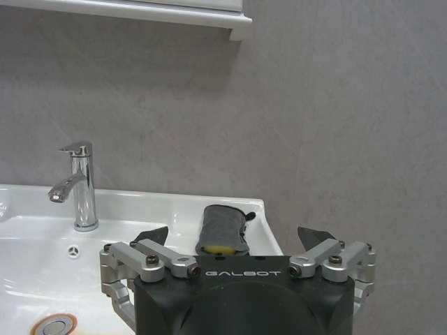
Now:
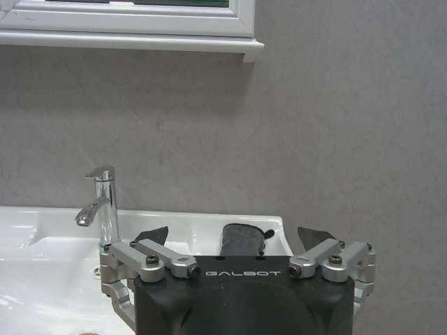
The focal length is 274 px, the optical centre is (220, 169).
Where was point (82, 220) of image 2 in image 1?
[56, 196]
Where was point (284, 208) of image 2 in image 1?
[266, 191]
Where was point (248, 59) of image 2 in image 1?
[235, 37]
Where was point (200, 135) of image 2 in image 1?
[183, 113]
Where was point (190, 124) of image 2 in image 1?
[173, 102]
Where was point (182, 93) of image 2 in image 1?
[166, 69]
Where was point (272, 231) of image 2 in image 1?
[253, 213]
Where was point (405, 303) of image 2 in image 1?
[377, 286]
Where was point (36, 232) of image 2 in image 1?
[6, 210]
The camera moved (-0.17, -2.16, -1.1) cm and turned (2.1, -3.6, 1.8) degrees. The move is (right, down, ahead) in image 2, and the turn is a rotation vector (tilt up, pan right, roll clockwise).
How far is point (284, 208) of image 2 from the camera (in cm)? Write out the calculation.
In image 1: (266, 191)
Lens distortion: small
Without the rotation = (266, 191) rotated by (-2.1, 3.6, -1.8) degrees = (285, 200)
Parallax in y = 200 - 208 = -8 px, too small to triangulate
Depth by eye ≈ 69.2 cm
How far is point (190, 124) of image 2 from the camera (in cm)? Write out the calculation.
In image 1: (173, 102)
Lens distortion: small
Without the rotation = (173, 102) rotated by (-2.1, 3.6, -1.8) degrees = (189, 114)
Parallax in y = 114 - 124 = -10 px
Pixels from centre = 114 - 169 = -55 px
Depth = (focal length · move down - pixels from centre · move ahead) / parallax = (274 · (-2.16) - (-55) · (-1.1)) / (-10) = (-591.84 - 60.5) / (-10) = -652.34 / (-10) = 65.2 cm
